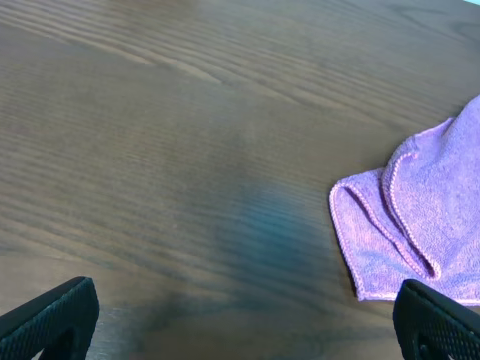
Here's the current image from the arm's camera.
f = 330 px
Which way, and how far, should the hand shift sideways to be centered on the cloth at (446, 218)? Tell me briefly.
From here, 162 millimeters right.
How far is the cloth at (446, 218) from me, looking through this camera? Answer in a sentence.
Its depth is about 256 millimeters.
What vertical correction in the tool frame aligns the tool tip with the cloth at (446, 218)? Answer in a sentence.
The gripper should go 68 millimeters down.
